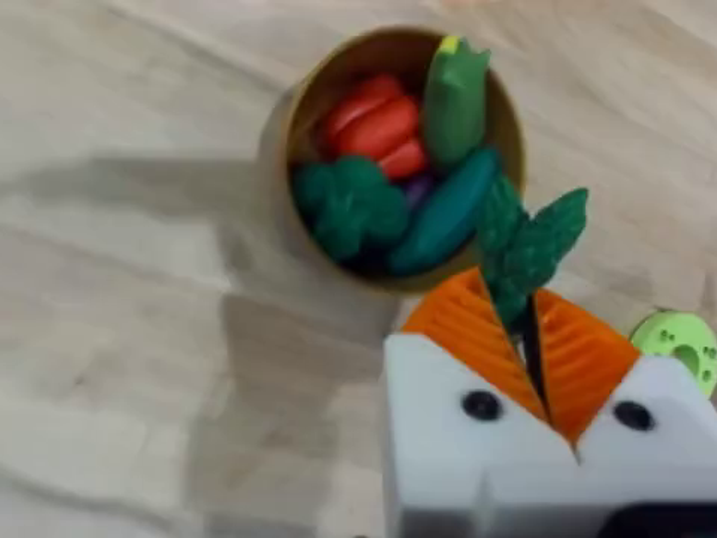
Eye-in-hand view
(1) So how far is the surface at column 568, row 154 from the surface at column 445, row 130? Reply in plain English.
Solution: Roughly 17.5 cm.
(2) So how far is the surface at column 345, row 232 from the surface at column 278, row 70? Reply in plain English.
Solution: Roughly 13.7 cm.
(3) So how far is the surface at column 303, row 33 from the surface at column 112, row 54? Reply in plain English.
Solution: Roughly 11.9 cm.
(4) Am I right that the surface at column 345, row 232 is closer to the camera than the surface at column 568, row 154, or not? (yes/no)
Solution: Yes.
